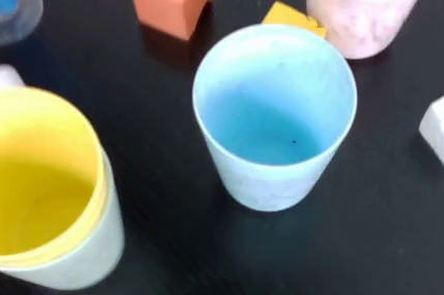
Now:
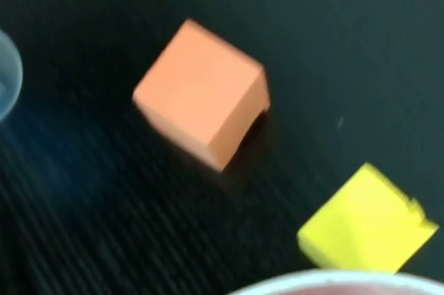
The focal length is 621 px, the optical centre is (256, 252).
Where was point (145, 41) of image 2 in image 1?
out of view
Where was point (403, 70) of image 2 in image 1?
out of view
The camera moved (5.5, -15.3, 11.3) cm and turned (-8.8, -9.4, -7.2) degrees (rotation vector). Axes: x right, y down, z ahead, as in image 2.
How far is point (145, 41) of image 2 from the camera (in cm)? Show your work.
In image 1: out of view, so can't triangulate
Depth ~ 26.5 cm
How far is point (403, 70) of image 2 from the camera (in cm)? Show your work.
In image 1: out of view, so can't triangulate
Depth ~ 25.3 cm
